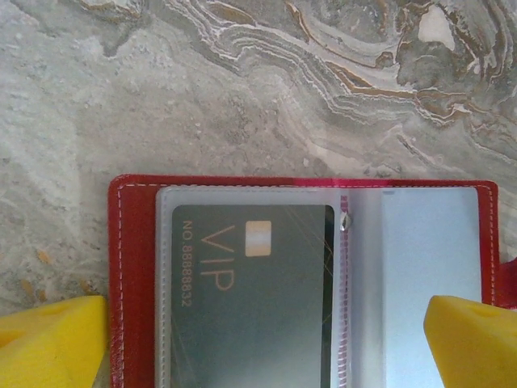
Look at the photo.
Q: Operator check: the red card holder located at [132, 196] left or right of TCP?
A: Left
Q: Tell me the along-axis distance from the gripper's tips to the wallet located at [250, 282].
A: 10 mm
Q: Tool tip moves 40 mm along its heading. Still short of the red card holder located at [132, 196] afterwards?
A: No
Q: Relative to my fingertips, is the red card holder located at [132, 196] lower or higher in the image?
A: Higher
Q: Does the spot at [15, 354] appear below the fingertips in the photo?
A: Yes
